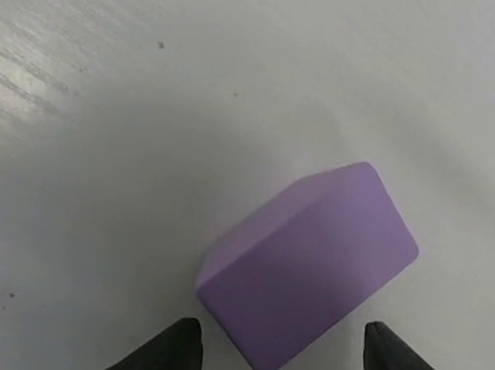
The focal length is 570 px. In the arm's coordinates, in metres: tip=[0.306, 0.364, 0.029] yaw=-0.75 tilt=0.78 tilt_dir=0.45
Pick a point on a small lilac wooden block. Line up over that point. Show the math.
Small lilac wooden block: pixel (320, 247)
Where the gripper would land: (280, 334)
Error right in the image ≈ 0.006 m
Error up in the image ≈ 0.025 m
Image right, in the arm's axes = (cos(yaw), sin(yaw)) = (cos(-0.75), sin(-0.75)) = (0.732, -0.682)
Image up, in the arm's axes = (-sin(yaw), cos(yaw)) = (0.682, 0.732)
Move = error right * image right + error up * image up = 0.006 * (0.732, -0.682) + 0.025 * (0.682, 0.732) = (0.021, 0.014) m
New position = tip + move = (0.306, 0.364) + (0.021, 0.014) = (0.327, 0.378) m
Distance to move = sqrt(0.021^2 + 0.014^2) = 0.025 m
Already lined up (within 0.02 m)? 0.025 >= 0.02, so no
